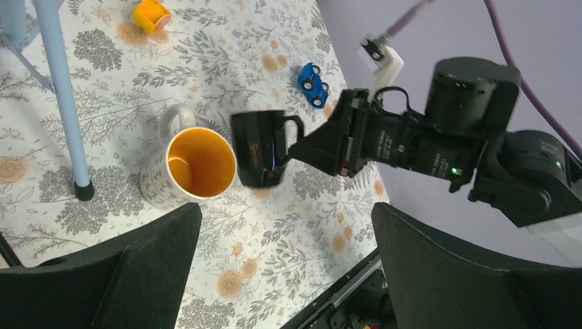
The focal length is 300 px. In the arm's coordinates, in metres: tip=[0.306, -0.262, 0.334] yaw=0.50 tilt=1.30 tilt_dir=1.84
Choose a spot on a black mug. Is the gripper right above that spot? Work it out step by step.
Black mug: pixel (259, 140)
Going straight down, the gripper lands at: (133, 243)
Gap right in the image: about 0.104 m
Gap up in the image: about 0.134 m
Image right, in the arm's axes = (cos(yaw), sin(yaw)) = (cos(0.50), sin(0.50)) = (0.878, 0.479)
Image up, in the arm's axes = (-sin(yaw), cos(yaw)) = (-0.479, 0.878)
Move = gap right * image right + gap up * image up = 0.104 * (0.878, 0.479) + 0.134 * (-0.479, 0.878) = (0.027, 0.167) m
New position = tip + move = (0.306, -0.262) + (0.027, 0.167) = (0.333, -0.095) m
Distance to move = sqrt(0.027^2 + 0.167^2) = 0.169 m
Lined up (within 0.02 m)? 0.169 >= 0.02, so no
